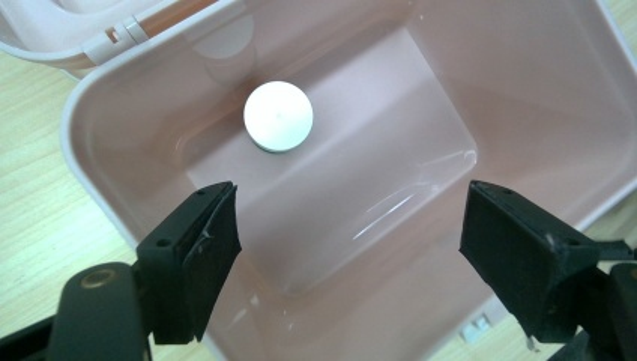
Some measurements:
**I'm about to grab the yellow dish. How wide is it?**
not found

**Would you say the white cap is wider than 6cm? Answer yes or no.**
no

